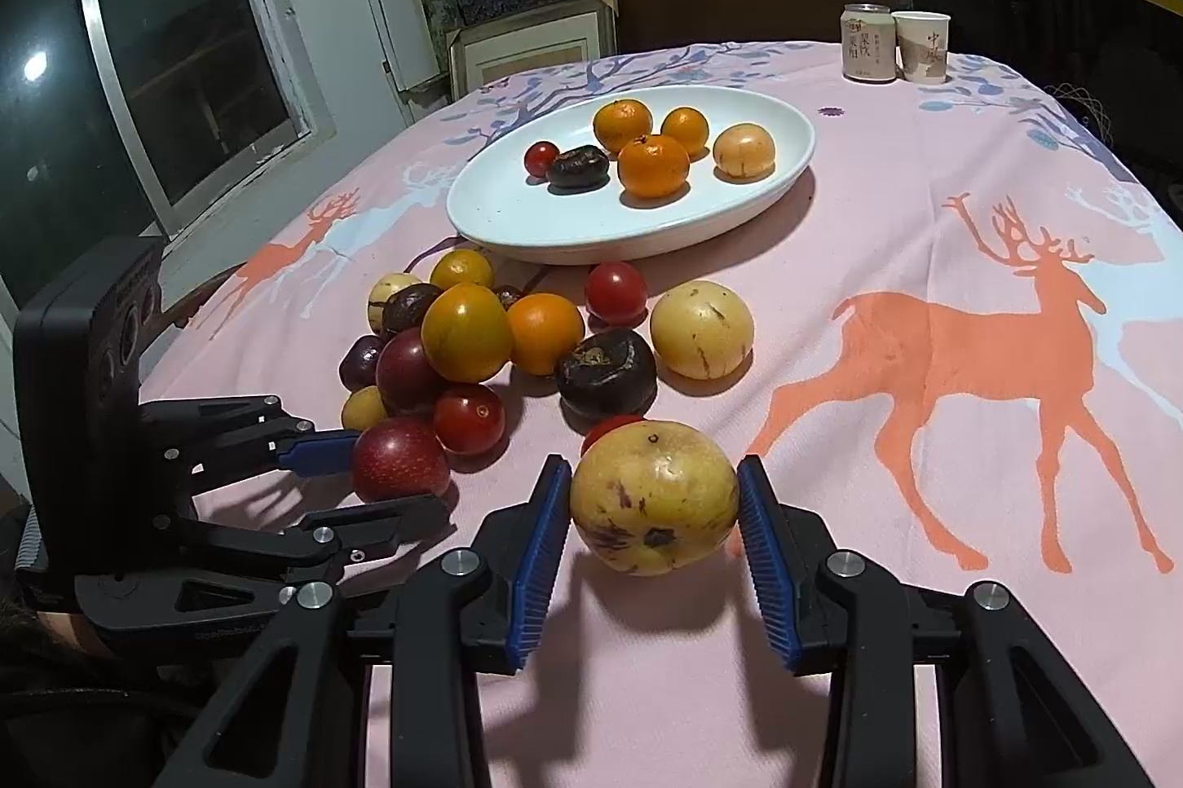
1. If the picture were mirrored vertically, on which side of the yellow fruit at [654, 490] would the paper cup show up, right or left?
Right.
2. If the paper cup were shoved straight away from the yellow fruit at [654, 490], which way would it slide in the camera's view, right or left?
Right.
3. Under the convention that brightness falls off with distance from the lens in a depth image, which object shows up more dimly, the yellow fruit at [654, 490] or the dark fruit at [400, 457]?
The dark fruit.
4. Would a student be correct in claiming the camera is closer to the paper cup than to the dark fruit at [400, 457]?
No.
